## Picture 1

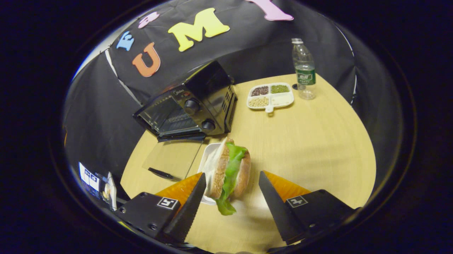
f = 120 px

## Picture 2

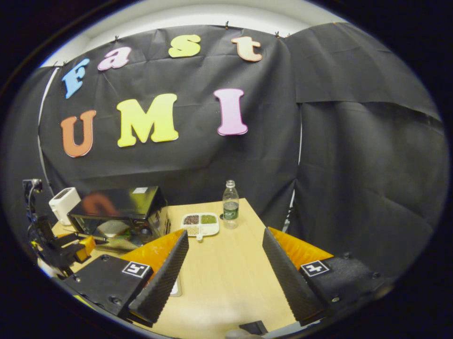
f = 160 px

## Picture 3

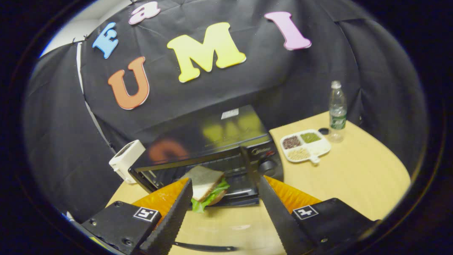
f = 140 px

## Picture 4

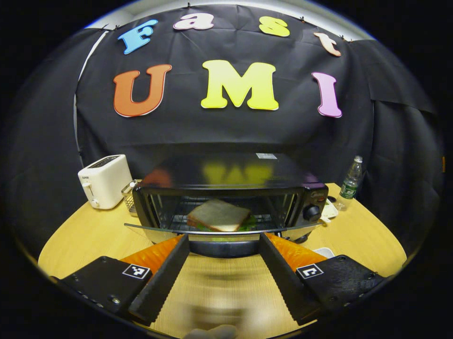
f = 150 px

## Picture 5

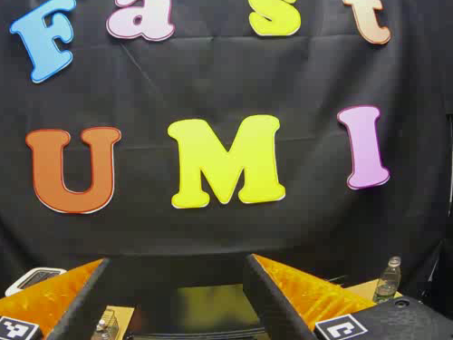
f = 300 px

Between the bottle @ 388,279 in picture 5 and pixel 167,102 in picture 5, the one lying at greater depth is pixel 167,102 in picture 5.
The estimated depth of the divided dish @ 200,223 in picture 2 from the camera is 58.5 centimeters.
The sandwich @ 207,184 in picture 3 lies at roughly 30.7 centimeters from the camera.
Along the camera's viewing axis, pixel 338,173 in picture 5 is 84.6 centimeters out.
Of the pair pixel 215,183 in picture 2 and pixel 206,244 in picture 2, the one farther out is pixel 215,183 in picture 2.
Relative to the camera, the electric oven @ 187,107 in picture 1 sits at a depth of 24.2 centimeters.
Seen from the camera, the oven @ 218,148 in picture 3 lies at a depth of 24.4 centimeters.
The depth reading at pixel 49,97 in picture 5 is 75.5 centimeters.
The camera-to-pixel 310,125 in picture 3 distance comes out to 52.6 centimeters.
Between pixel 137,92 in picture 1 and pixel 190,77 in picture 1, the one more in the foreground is pixel 190,77 in picture 1.
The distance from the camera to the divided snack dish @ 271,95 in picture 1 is 35.8 centimeters.
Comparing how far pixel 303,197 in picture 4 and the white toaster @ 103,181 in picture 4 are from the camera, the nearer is pixel 303,197 in picture 4.
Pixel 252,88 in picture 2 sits 71.3 centimeters from the camera.
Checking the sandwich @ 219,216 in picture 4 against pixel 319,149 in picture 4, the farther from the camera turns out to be pixel 319,149 in picture 4.
